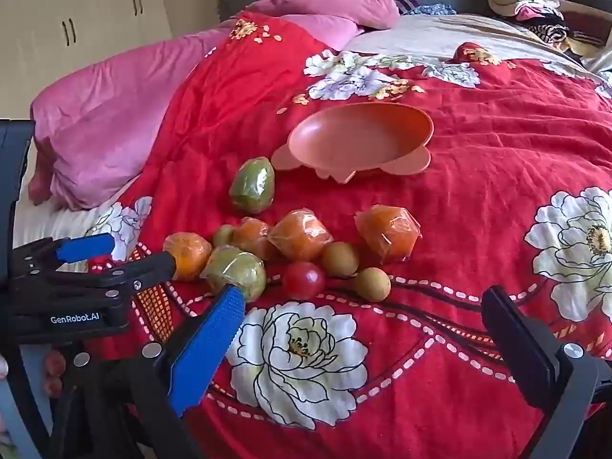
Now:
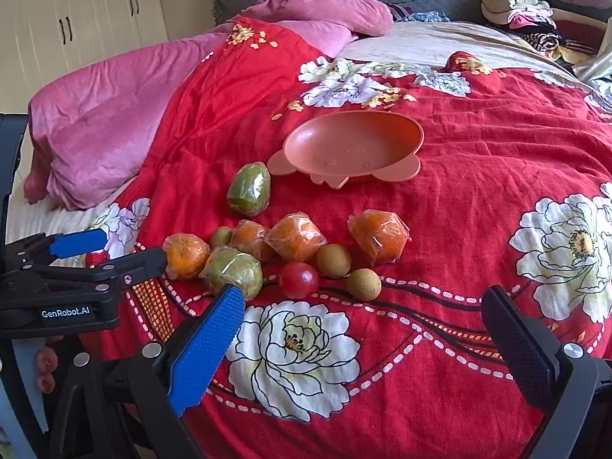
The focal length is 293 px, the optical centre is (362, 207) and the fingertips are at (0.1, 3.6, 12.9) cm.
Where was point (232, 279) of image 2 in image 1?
[233, 279]
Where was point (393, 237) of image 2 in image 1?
[402, 234]
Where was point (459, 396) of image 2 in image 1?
[472, 403]
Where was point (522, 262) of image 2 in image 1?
[539, 260]
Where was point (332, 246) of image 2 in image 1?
[339, 244]
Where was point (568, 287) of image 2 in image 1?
[587, 286]
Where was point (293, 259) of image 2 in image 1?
[297, 258]
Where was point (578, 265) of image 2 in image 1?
[597, 263]
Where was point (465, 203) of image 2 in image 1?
[478, 197]
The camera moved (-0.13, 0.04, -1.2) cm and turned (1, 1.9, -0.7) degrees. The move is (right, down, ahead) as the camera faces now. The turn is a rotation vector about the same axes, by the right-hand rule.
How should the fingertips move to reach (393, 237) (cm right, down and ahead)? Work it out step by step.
Match in image 1: (402, 234)
Lens distortion: small
Without the rotation = (402, 234) rotated by (-1, -1.9, 0.7) degrees = (392, 239)
Parallax in y = 239 - 237 = 2 px, too small to triangulate
Depth by eye ≈ 20.3 cm
Right of the camera = (x - centre x) · depth / focal length = (393 - 362) · 20.3 / 293 = 2.1 cm
Down from the camera = (y - centre y) · depth / focal length = (237 - 207) · 20.3 / 293 = 2.1 cm
From the fingertips = (right, down, depth) - fingertips = (2.1, 2.1, 20.3) - (0.1, 3.6, 12.9) = (2.0, -1.5, 7.4) cm
Between the fingers? no
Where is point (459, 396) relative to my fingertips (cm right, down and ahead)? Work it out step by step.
Match in image 1: (472, 403)
Lens distortion: too large to triangulate
Depth by eye ≈ 14.2 cm
Right of the camera ≈ 5.8 cm
Down from the camera ≈ 11.3 cm
From the fingertips = (right, down, depth) - fingertips = (5.8, 11.3, 14.2) - (0.1, 3.6, 12.9) = (5.7, 7.7, 1.3) cm
Between the fingers? no
